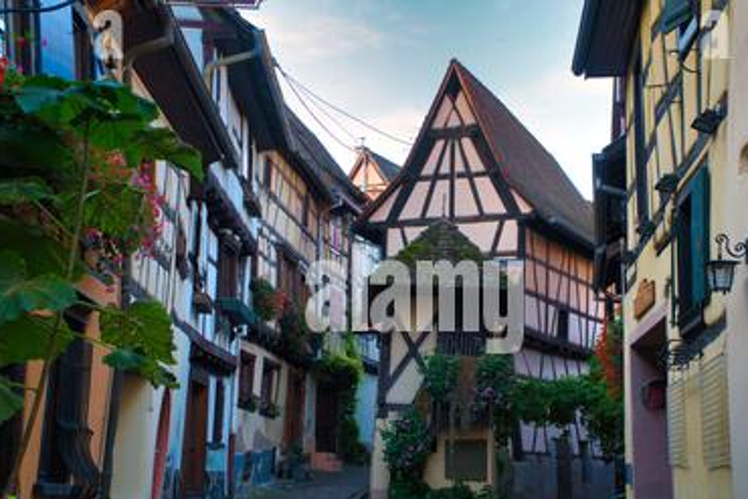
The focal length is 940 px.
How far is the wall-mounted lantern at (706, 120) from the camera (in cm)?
646.1
